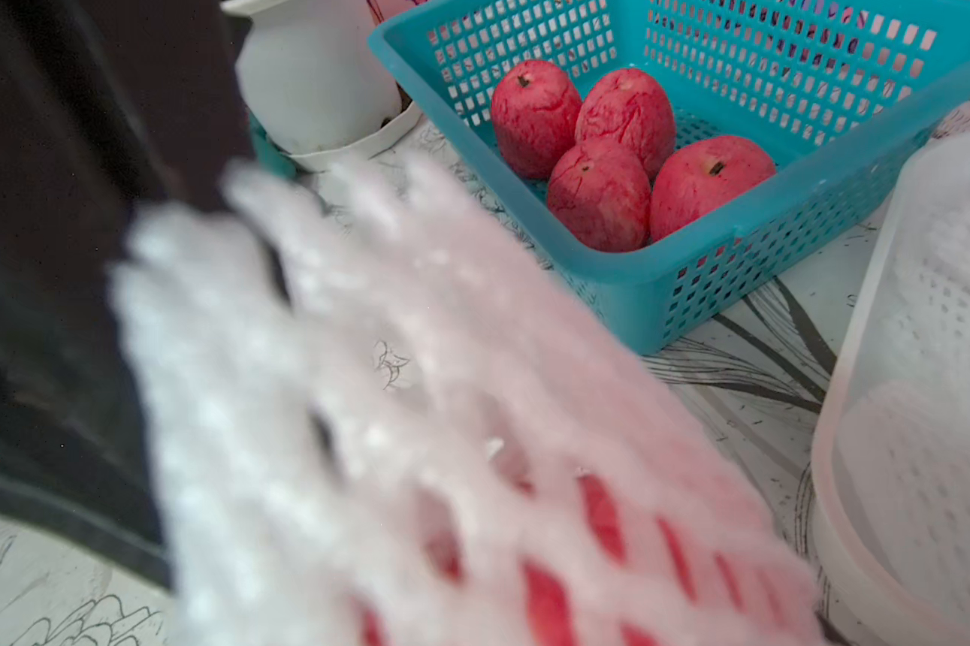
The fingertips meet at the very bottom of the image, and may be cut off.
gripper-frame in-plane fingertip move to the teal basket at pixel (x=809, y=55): right: 163 millimeters, then up: 95 millimeters
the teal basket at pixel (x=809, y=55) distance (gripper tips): 371 millimeters
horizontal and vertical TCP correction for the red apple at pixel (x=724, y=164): right: 85 millimeters, then up: 45 millimeters
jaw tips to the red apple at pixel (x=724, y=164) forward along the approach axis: 218 millimeters
